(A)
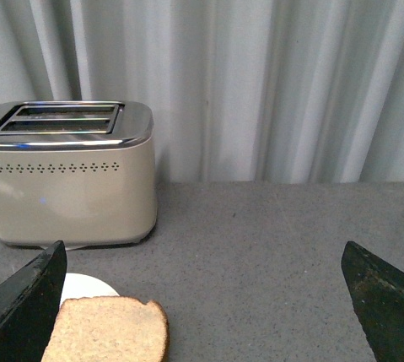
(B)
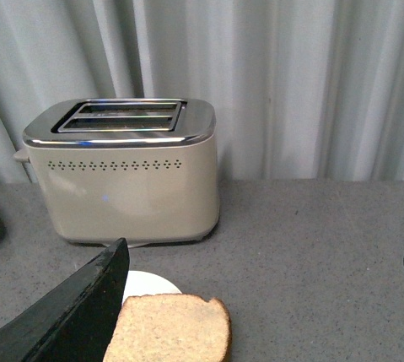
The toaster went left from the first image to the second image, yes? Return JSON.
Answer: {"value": "no"}
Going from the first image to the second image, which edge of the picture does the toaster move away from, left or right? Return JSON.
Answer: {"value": "left"}
